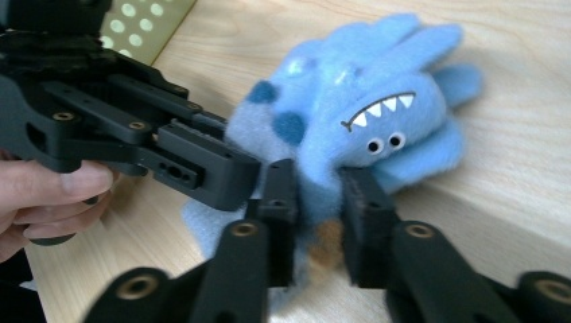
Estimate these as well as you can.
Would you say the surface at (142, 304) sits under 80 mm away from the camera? yep
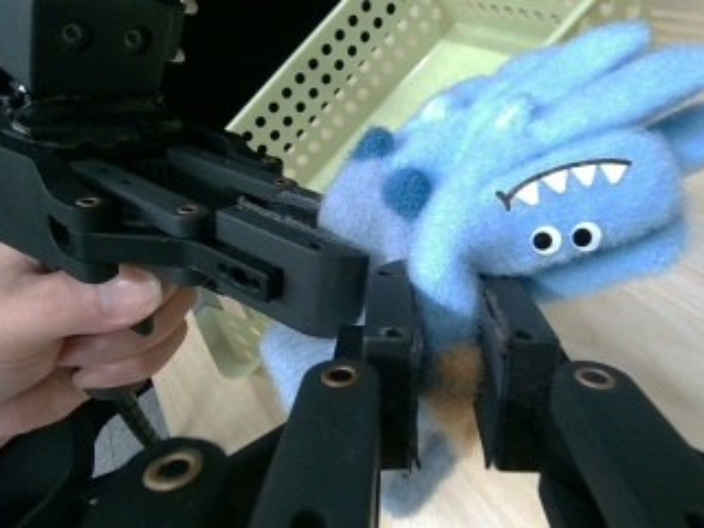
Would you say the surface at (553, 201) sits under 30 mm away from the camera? nope
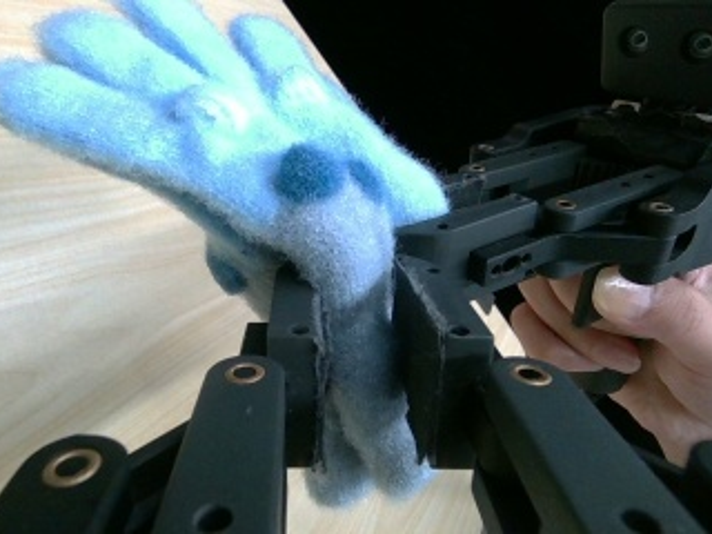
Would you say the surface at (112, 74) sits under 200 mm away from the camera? yep
